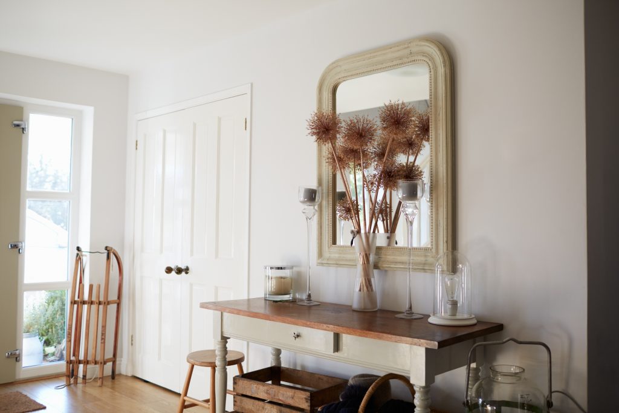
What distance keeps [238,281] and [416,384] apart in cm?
172

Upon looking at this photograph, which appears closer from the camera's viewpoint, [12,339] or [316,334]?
[316,334]

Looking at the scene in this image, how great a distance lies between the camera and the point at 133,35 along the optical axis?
11.7 feet

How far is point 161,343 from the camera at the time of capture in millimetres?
3994

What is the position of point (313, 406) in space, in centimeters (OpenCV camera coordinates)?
(2, 89, 240)

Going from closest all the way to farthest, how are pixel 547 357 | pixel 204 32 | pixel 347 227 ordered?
1. pixel 547 357
2. pixel 347 227
3. pixel 204 32

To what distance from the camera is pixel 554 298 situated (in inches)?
81.7

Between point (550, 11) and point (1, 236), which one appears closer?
point (550, 11)

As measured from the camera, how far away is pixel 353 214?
2709mm

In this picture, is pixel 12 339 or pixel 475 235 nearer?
pixel 475 235

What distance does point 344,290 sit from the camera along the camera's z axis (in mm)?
2791

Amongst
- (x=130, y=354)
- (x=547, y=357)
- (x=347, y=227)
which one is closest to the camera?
(x=547, y=357)

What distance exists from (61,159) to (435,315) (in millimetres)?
3429

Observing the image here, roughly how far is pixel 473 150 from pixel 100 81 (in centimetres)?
324

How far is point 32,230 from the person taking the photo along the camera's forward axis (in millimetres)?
4176

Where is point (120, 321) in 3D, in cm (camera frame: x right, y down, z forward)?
(-155, 94, 441)

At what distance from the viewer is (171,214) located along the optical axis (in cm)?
393

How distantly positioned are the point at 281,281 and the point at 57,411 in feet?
5.92

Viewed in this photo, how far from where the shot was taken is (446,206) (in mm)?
2365

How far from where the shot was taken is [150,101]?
4.24 meters

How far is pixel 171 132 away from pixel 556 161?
277 cm

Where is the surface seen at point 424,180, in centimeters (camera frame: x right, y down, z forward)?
(53, -12, 246)

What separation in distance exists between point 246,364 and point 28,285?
1978 millimetres
